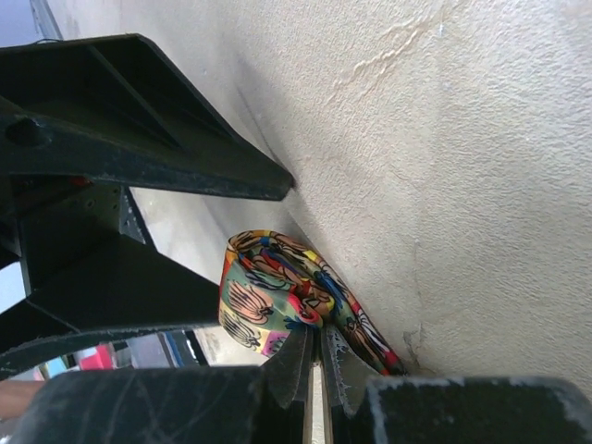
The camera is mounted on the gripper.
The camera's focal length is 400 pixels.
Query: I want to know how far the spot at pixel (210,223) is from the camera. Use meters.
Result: 0.246 meters.
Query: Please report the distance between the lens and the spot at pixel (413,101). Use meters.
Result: 0.095 meters.
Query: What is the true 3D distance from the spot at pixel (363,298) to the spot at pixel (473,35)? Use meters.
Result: 0.086 meters.
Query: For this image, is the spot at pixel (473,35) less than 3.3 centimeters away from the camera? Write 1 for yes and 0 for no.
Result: 0
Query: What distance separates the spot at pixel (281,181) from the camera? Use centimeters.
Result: 14.5 centimeters.
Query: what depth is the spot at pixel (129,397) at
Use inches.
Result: 1.3 inches.
